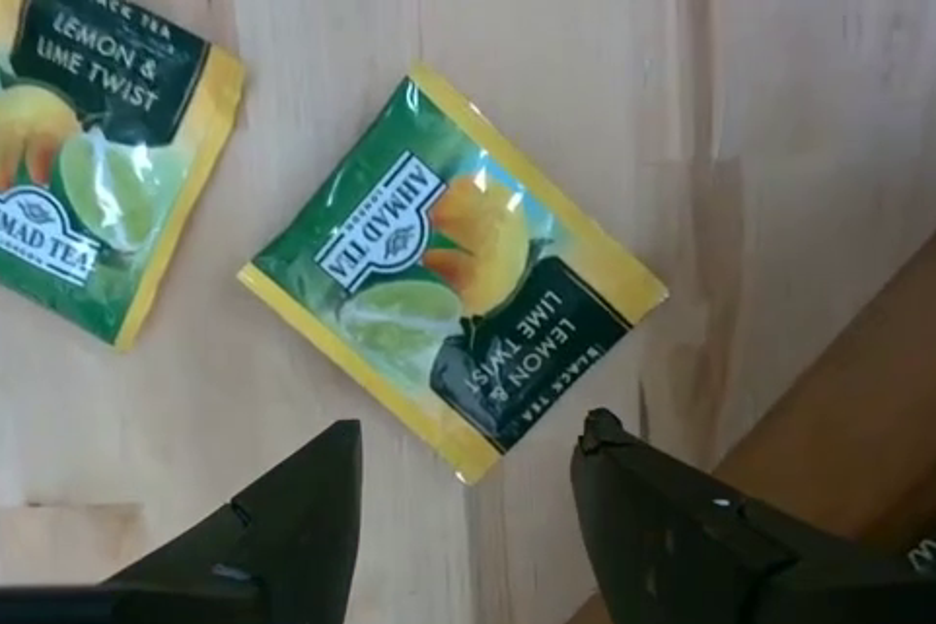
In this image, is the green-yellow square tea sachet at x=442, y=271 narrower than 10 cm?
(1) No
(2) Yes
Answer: 2
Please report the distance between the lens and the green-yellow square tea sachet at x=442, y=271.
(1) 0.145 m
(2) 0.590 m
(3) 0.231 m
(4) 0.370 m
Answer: 1
